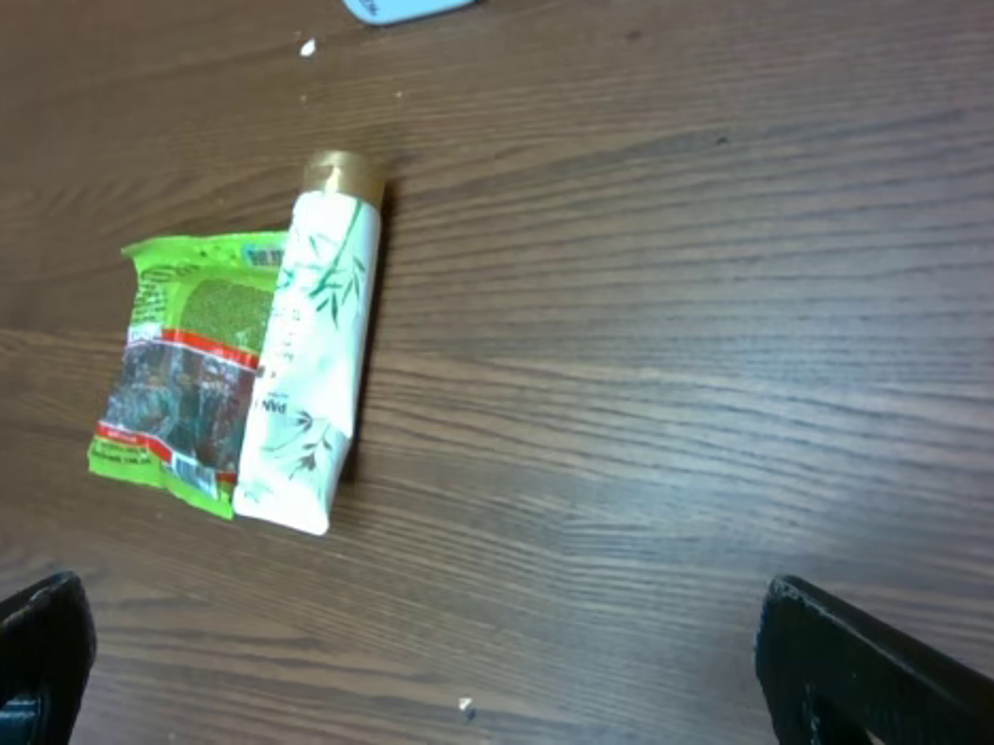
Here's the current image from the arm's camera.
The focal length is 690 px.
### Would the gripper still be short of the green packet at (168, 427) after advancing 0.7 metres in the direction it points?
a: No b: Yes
a

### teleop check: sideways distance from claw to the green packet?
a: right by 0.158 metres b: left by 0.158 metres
b

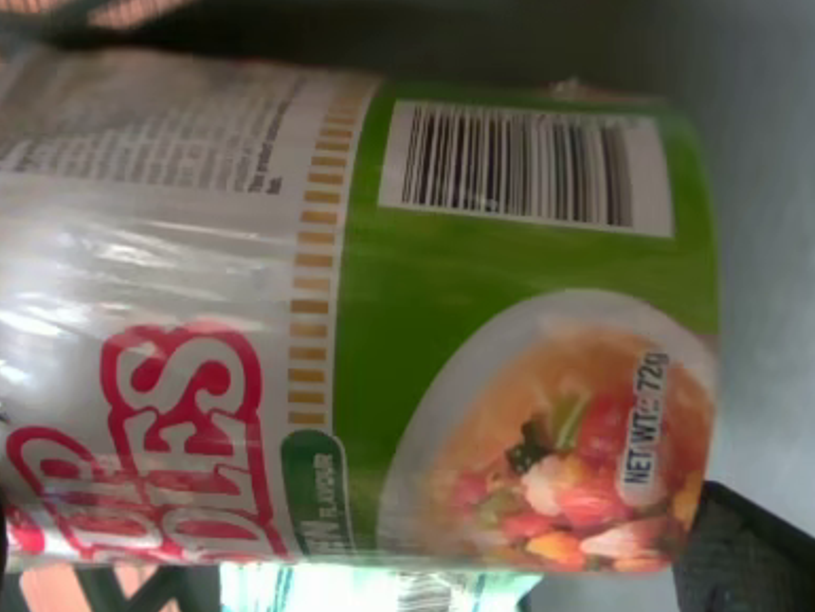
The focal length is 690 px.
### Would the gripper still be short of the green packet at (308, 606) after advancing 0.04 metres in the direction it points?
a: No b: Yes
a

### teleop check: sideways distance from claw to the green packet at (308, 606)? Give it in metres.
Left by 0.004 metres

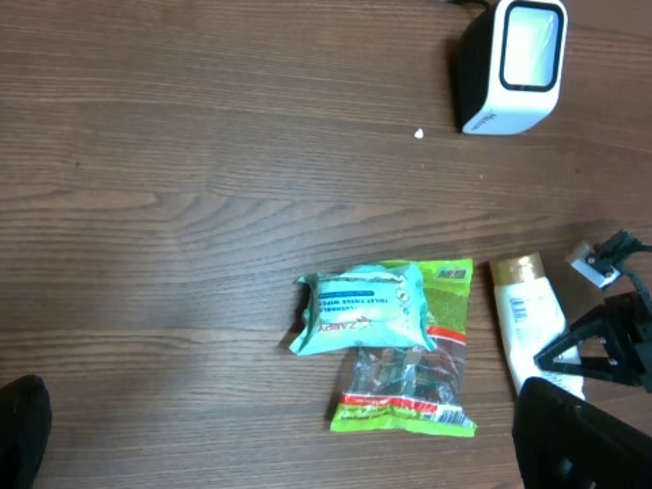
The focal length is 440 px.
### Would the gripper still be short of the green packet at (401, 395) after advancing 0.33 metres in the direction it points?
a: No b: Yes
a

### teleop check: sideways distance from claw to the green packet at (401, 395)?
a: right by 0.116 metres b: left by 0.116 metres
a

